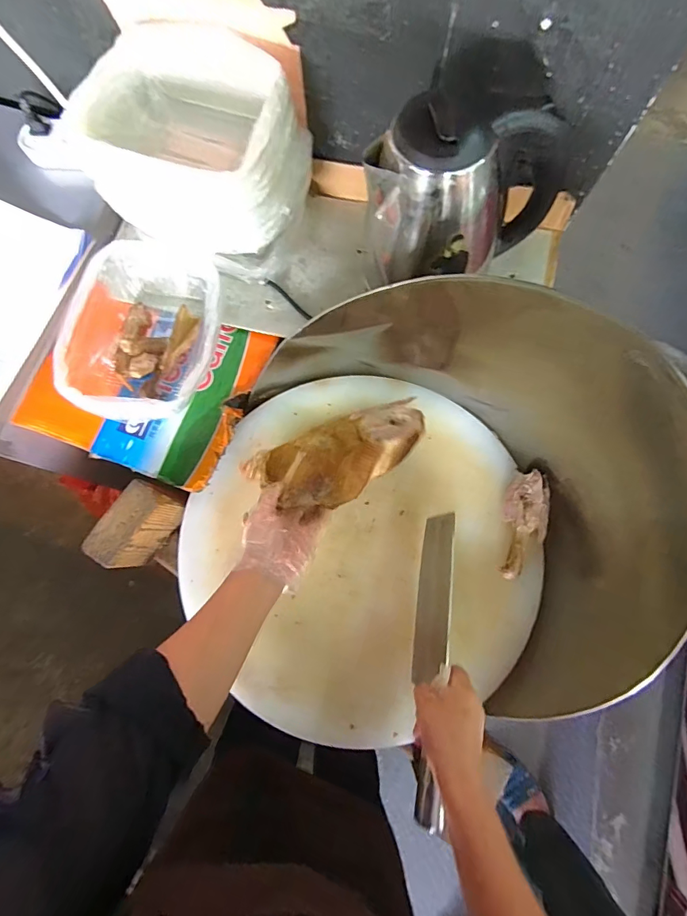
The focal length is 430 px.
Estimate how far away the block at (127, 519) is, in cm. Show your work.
Endpoints: (165, 489), (103, 567)
Physical size ≈ 13.1 cm
Size in pixels = sqrt((165 - 103)^2 + (567 - 489)^2) = 100 px
Depth = focal length * physical size / size in pixels = 430 * 13.1 / 100 = 56.3 cm
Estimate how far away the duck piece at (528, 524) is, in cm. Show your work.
Endpoints: (519, 471), (516, 577)
Physical size ≈ 13.5 cm
Size in pixels = sqrt((519 - 516)^2 + (577 - 471)^2) = 106 px
Depth = focal length * physical size / size in pixels = 430 * 13.5 / 106 = 54.8 cm
